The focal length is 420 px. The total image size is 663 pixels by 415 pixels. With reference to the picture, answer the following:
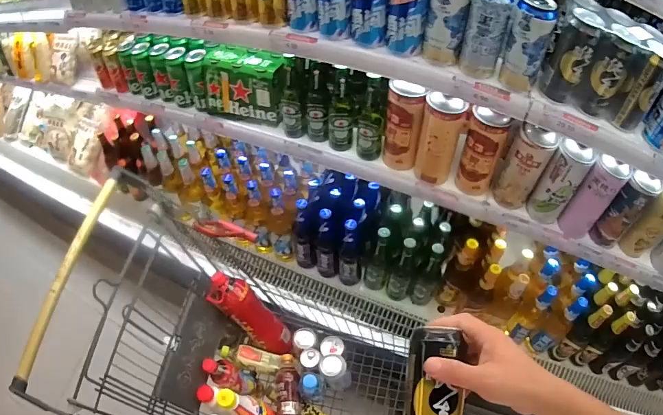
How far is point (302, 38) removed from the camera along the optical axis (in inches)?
29.01

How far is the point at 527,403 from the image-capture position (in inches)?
14.11

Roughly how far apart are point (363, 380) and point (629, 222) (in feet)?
2.460

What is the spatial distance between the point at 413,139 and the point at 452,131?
0.301 ft

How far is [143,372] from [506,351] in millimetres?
697

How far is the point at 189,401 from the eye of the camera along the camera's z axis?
2.736 ft

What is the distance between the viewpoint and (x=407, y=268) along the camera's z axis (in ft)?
3.321

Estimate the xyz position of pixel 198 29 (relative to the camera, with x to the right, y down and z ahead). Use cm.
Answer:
(-28.1, -37.3, 79.4)

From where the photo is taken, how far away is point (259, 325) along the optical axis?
99.5 cm

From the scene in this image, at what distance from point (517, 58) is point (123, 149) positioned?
109.5 centimetres

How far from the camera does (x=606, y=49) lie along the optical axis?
1.656ft

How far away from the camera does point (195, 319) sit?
3.000ft

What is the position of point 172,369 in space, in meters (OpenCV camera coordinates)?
(-0.351, 0.336, 0.813)

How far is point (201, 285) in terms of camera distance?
93.2cm

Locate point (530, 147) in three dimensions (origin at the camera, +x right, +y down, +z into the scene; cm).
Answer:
(36.5, -11.8, 71.5)

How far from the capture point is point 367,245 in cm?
109.2
